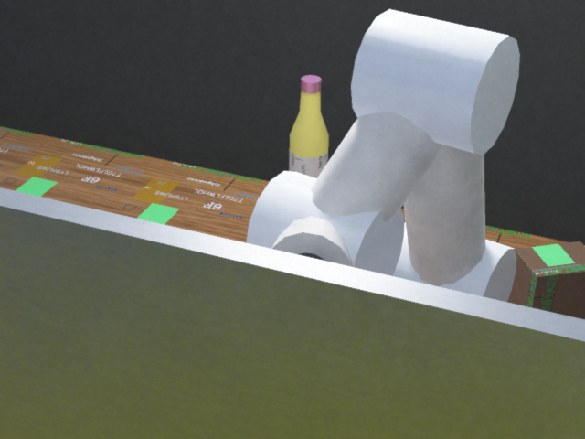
The photo places the spot at 26,107 at a depth of 2.23 meters.
Along the camera's viewing axis, the spot at 292,132 is 1.49 meters out.
Looking at the spot at 414,298 and the spot at 265,95, what sits nearer the lens is the spot at 414,298.
Of the two, the spot at 47,263 and the spot at 324,159, the one nearest the camera is the spot at 47,263.
The camera is separated from the spot at 414,37 by 0.86 meters.
The spot at 265,95 and the spot at 47,263 are 1.37 meters apart.
Measured in 3D, the distance from the spot at 324,159 to the spot at 414,298 is 0.95 meters.
